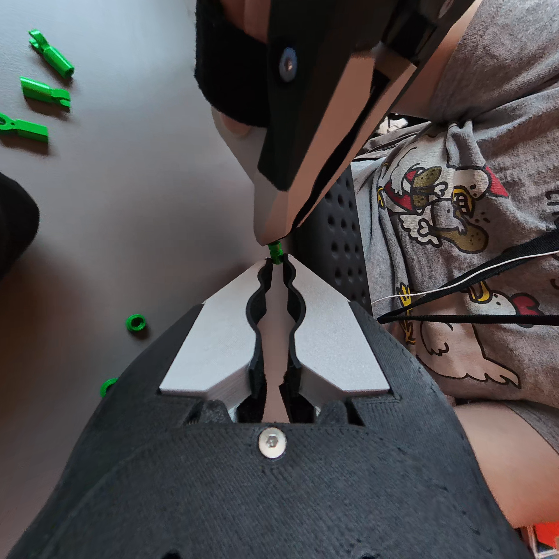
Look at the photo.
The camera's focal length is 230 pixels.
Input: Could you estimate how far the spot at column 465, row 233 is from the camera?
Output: Somewhere near 24 cm.
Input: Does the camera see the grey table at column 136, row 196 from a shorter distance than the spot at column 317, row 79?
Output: No.
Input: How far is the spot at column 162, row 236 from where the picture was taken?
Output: Approximately 12 cm.
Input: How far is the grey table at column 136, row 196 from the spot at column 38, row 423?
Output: About 10 cm apart.
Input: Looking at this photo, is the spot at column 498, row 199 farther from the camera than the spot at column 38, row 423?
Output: Yes.
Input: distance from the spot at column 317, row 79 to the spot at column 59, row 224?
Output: It's about 11 cm.
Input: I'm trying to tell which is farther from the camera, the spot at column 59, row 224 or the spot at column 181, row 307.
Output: The spot at column 181, row 307 is the more distant one.
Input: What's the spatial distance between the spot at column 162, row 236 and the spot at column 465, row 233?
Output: Just about 27 cm.
